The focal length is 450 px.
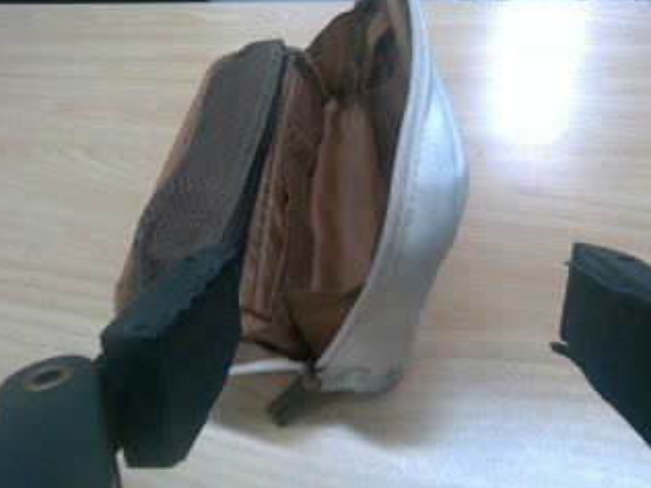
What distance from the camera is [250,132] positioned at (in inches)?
8.18

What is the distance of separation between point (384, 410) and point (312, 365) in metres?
0.04

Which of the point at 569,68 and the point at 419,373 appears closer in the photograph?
the point at 419,373

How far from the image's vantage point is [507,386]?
0.561ft

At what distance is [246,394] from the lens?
7.38 inches

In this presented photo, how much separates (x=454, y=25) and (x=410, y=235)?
34.0 cm

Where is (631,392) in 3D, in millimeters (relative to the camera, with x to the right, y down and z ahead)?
(52, 25, 71)

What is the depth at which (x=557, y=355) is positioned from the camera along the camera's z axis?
17.5 centimetres

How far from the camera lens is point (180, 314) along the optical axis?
73 millimetres

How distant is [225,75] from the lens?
25.4 cm

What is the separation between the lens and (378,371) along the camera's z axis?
6.65 inches

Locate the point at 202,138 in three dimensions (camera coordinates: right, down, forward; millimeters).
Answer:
(-57, -49, 215)

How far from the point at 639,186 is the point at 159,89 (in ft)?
1.16

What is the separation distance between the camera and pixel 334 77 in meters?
0.29

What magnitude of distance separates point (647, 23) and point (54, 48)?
1.809 ft

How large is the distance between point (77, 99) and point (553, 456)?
41.9 cm

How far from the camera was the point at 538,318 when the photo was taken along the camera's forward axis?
188 mm

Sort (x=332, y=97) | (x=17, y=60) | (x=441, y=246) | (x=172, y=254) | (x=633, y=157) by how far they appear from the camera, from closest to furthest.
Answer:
(x=441, y=246) < (x=172, y=254) < (x=633, y=157) < (x=332, y=97) < (x=17, y=60)

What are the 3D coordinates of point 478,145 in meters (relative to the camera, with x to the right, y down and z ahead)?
(0.096, -0.062, 0.272)

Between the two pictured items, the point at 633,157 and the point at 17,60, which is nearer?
the point at 633,157

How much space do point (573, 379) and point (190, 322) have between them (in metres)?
0.16

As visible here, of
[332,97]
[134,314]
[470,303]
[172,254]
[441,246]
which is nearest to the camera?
[134,314]
